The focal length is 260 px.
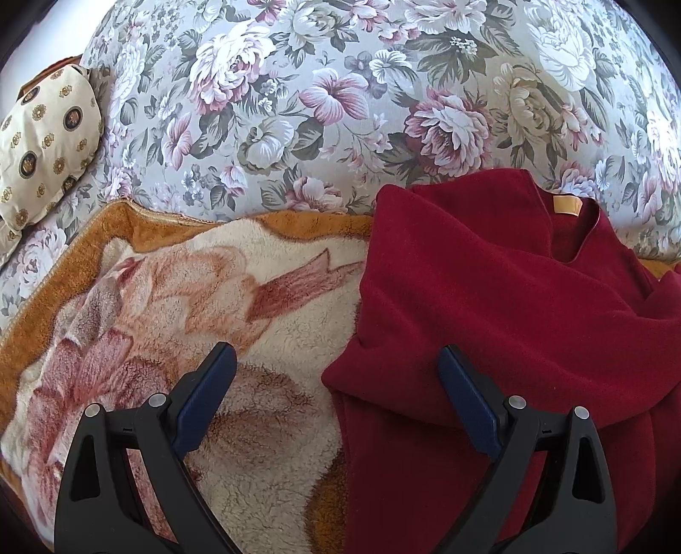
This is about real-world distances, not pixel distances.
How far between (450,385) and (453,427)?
2.6 cm

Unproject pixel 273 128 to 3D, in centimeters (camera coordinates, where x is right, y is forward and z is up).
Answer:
(-6.4, 22.6, 15.1)

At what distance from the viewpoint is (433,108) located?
18.6 centimetres

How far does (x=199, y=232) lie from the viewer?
0.282m

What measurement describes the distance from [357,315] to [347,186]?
5.38 inches

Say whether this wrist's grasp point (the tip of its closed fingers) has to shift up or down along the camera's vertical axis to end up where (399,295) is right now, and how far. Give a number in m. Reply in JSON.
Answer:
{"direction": "up", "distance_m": 0.025}

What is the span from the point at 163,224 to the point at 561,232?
18.12 inches

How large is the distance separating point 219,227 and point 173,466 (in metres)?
0.232

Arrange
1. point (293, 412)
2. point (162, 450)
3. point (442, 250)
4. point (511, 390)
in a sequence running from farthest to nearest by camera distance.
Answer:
point (442, 250) → point (293, 412) → point (511, 390) → point (162, 450)

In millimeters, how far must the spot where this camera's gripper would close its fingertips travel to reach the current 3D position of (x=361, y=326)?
21

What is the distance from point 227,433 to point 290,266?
13.7 centimetres

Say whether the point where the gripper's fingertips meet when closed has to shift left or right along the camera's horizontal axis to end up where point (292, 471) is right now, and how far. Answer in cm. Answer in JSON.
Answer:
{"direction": "left", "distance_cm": 2.2}

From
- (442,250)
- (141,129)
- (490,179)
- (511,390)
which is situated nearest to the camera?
(511,390)

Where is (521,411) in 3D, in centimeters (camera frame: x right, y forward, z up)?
(6.0, 6.2, -4.3)

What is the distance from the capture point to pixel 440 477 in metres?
0.091

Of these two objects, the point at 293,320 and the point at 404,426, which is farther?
the point at 293,320

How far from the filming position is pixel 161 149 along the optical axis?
0.256 metres

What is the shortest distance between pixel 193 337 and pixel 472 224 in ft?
0.737

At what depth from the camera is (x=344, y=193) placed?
250 mm

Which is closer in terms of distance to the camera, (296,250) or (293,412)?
(293,412)

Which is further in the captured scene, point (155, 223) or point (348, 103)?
point (155, 223)

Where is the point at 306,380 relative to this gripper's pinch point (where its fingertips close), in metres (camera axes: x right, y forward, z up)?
(-0.017, 0.009, -0.022)

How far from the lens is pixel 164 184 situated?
281mm

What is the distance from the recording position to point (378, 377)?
0.393 ft

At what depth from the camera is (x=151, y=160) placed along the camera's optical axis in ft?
0.863

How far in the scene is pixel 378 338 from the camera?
0.135 meters

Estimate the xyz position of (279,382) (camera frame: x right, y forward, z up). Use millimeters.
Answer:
(-33, 139, -59)
